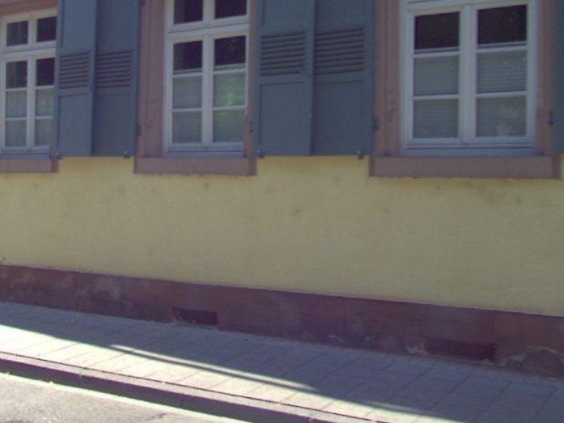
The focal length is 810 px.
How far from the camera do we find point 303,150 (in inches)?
298

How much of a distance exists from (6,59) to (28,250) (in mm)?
2443

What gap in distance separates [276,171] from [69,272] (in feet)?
9.32

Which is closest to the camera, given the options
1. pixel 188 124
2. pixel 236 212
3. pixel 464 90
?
pixel 464 90

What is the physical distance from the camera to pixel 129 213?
861 cm

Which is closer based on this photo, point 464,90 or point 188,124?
point 464,90

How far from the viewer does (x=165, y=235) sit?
330 inches

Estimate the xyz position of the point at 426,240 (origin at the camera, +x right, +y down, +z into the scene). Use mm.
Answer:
(1173, 232, 7221)

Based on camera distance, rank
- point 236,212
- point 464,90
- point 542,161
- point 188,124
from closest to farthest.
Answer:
point 542,161 < point 464,90 < point 236,212 < point 188,124

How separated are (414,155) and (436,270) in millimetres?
1012

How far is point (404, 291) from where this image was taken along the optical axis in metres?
7.31

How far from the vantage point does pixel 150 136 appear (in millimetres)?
8563

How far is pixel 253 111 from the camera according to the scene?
789cm

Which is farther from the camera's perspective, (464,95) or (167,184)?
(167,184)

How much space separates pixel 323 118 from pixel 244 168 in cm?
93

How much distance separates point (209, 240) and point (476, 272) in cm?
252

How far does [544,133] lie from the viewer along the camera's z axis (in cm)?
686

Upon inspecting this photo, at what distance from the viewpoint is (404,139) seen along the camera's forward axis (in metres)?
7.51

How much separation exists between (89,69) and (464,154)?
13.3 ft

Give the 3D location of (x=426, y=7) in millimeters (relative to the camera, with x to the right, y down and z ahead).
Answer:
(1234, -1754, 7426)

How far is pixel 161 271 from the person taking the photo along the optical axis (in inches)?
332

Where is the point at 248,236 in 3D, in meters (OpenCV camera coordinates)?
(-0.34, 0.23, 7.94)
